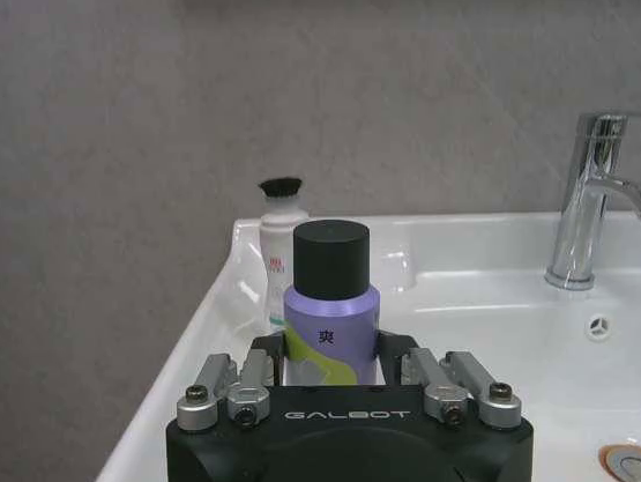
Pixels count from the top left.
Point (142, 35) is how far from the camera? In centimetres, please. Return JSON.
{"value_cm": 50.6}
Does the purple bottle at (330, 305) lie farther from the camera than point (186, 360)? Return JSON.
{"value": false}
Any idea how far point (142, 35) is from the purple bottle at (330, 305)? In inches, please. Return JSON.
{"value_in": 18.1}
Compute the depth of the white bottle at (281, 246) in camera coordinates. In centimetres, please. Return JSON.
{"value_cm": 33.2}
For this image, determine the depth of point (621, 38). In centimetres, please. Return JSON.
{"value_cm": 52.3}
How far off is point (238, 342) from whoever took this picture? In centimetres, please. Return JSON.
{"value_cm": 36.7}
